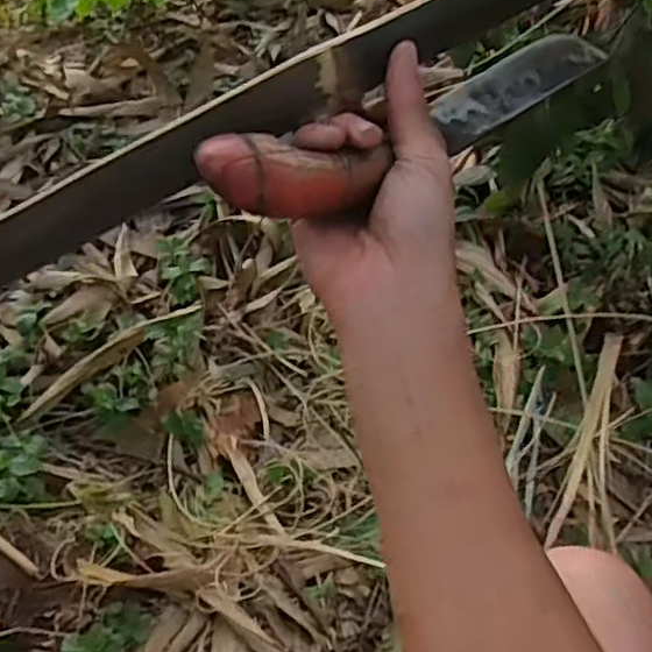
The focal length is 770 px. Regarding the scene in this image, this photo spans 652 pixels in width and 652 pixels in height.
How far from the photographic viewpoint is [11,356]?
3.037 ft

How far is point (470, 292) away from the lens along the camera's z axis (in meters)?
1.04

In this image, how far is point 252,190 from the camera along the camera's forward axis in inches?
12.96

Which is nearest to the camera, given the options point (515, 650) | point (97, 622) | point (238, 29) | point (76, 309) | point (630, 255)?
point (515, 650)

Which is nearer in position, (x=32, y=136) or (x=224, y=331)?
(x=224, y=331)

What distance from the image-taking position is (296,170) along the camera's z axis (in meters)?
0.33

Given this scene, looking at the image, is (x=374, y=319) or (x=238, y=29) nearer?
(x=374, y=319)

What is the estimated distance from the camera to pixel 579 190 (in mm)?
1217

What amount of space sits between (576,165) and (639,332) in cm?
31.8

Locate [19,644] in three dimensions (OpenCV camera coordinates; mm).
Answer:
(-282, 293, 701)

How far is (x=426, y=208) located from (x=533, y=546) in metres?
0.16

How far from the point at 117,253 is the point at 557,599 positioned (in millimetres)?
887

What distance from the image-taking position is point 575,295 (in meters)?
1.04

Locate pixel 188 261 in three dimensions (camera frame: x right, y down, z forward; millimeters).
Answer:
(-190, -89, 1047)

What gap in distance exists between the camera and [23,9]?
4.827 ft

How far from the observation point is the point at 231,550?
2.648 feet

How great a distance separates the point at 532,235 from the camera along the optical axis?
1139 millimetres

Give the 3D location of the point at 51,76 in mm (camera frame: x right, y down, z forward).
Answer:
(-489, -445, 1349)

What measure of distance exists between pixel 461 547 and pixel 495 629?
36 mm

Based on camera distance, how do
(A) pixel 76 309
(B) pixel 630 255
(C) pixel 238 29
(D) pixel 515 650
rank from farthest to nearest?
(C) pixel 238 29 → (B) pixel 630 255 → (A) pixel 76 309 → (D) pixel 515 650

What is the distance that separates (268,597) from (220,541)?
8.4 cm

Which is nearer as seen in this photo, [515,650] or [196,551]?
[515,650]

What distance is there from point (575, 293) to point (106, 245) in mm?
668
